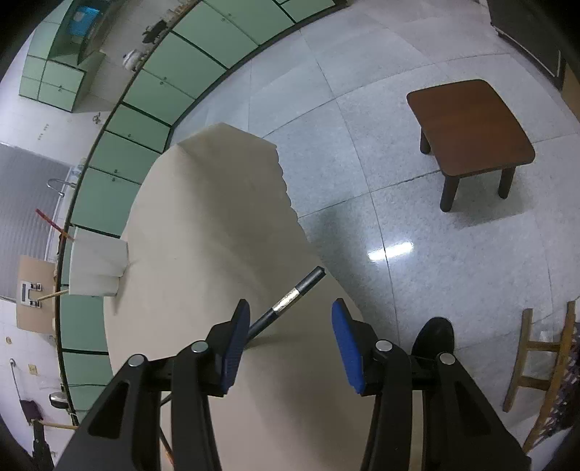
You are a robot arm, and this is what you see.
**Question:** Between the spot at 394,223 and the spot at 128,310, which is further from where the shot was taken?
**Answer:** the spot at 394,223

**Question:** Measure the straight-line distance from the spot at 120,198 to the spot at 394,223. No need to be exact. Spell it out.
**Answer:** one thousand eight hundred fifty-nine millimetres

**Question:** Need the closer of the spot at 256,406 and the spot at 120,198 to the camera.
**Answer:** the spot at 256,406

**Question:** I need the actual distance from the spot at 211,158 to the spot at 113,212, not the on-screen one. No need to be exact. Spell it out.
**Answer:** one thousand five hundred eighty-six millimetres

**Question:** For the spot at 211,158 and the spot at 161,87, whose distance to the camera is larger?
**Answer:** the spot at 161,87

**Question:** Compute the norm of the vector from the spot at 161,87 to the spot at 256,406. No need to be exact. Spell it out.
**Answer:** two thousand four hundred one millimetres

